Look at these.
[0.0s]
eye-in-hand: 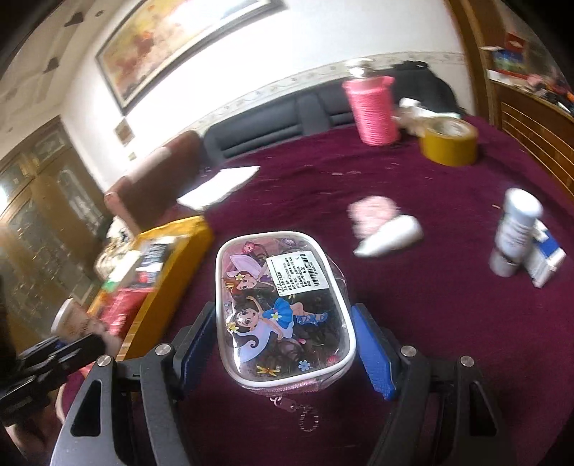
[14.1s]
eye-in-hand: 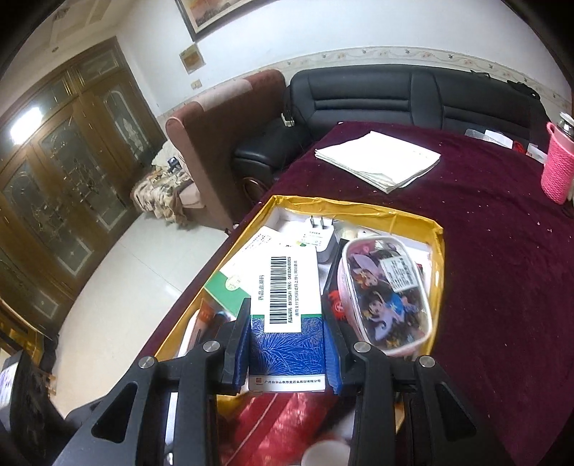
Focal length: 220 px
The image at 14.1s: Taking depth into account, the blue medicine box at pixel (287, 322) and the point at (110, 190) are 312 centimeters apart.
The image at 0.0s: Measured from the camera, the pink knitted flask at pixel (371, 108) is 33 centimeters away.
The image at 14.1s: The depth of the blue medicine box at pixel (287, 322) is 10 centimeters.
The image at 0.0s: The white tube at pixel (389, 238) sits 20 centimeters from the camera.
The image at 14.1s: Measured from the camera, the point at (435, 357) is 15 centimeters away.
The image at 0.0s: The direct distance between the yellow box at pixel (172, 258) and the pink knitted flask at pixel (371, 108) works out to 43 centimeters.
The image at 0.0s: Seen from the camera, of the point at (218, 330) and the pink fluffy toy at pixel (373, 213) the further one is the pink fluffy toy at pixel (373, 213).
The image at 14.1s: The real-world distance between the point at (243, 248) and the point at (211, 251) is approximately 140 centimeters.
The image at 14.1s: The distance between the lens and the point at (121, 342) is 125 centimeters.
